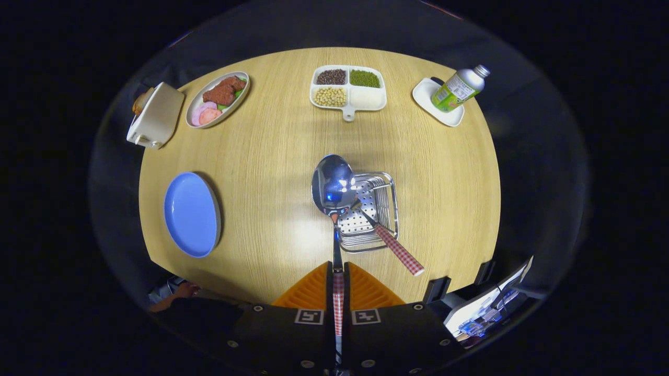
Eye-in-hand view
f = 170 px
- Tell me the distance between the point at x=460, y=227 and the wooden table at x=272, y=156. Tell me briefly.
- Somewhere around 16.5 in.
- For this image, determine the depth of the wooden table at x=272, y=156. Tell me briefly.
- It's roughly 11.7 in from the lens.
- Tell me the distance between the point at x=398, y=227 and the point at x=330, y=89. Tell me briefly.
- ~13.3 in
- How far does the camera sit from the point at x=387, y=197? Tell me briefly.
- It's roughly 11.4 in from the lens.
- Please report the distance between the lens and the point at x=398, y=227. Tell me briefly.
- The camera is 11.2 in from the point at x=398, y=227.
